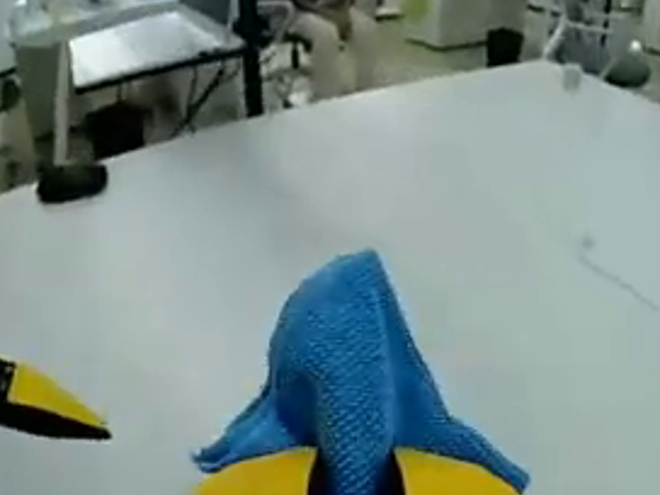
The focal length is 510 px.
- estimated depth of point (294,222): 21 in
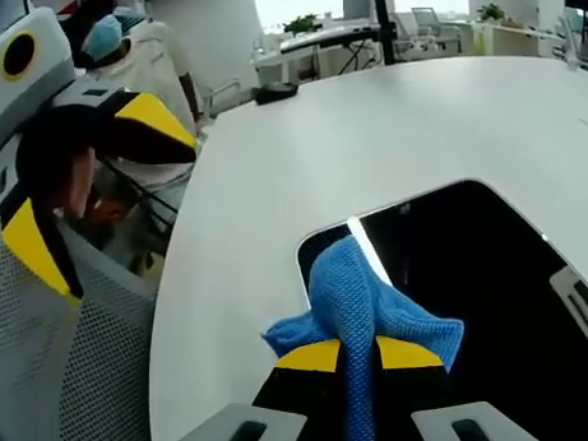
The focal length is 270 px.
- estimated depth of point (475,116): 11 in
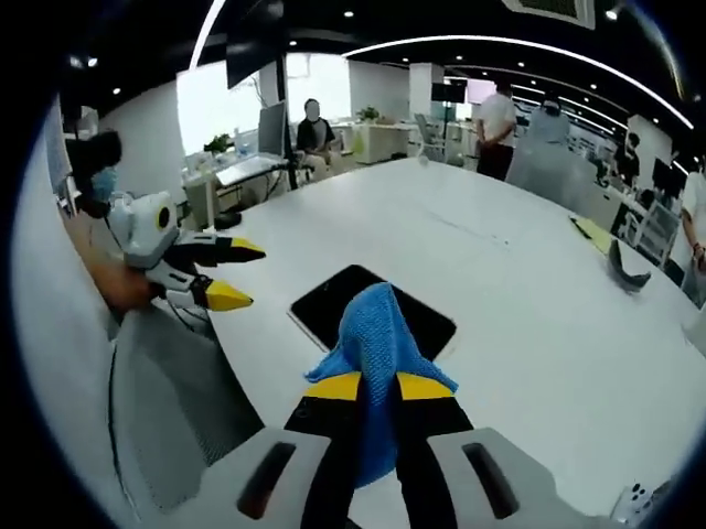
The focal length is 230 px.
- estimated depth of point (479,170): 85 in
